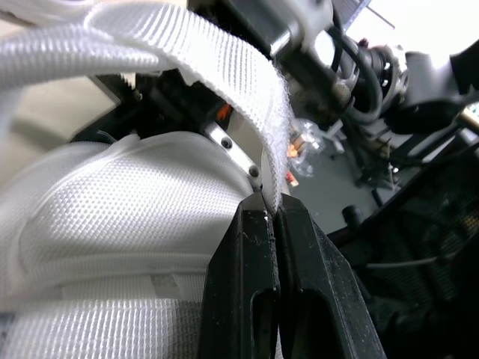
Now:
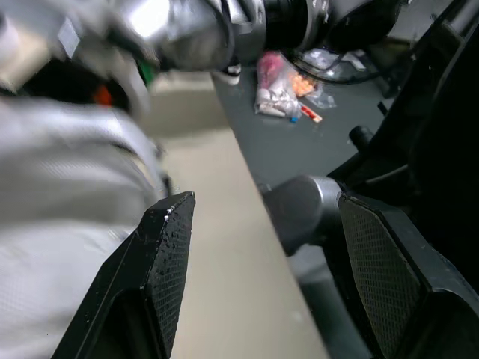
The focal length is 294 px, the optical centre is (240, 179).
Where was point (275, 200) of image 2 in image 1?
hidden
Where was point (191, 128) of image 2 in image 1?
hidden
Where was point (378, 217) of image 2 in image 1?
on the gripper
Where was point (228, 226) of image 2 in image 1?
hidden
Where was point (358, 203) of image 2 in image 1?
on the gripper
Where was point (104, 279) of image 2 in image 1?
on the gripper
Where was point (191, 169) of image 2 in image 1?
hidden
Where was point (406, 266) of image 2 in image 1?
on the gripper
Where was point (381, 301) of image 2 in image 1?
on the gripper
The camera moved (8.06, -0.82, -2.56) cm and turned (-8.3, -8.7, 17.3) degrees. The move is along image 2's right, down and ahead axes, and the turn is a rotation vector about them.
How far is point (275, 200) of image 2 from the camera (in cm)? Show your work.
Match in image 1: hidden, so can't triangulate
Depth ≈ 43.0 cm
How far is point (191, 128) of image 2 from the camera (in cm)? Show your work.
Match in image 1: hidden, so can't triangulate
Depth ≈ 26.0 cm
